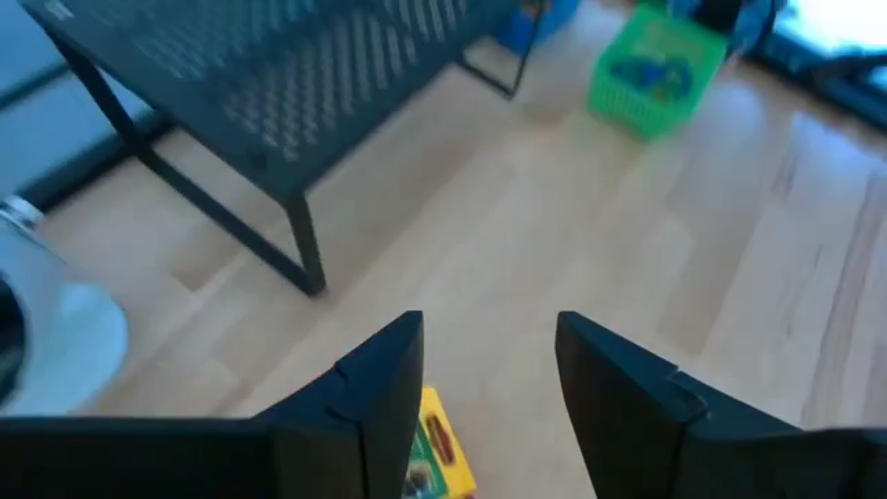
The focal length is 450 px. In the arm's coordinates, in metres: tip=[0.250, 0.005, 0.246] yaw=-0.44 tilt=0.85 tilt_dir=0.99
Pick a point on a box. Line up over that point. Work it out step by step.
Box: pixel (435, 455)
Where the gripper would land: (405, 441)
Offset right in the image ~ 0.015 m
Offset up in the image ~ -0.013 m
Image right, in the arm's axes = (cos(yaw), sin(yaw)) = (cos(-0.44), sin(-0.44)) = (0.905, -0.426)
Image up, in the arm's axes = (-sin(yaw), cos(yaw)) = (0.426, 0.905)
Move = offset right * image right + offset up * image up = 0.015 * (0.905, -0.426) + (-0.013) * (0.426, 0.905) = (0.008, -0.018) m
Target = tip + move = (0.250, 0.005) + (0.008, -0.018) = (0.258, -0.013) m
Length of the move = sqrt(0.008**2 + (-0.018)**2) = 0.01970 m
Lined up before the move (within 0.02 m)? 0.01970 < 0.02, so yes
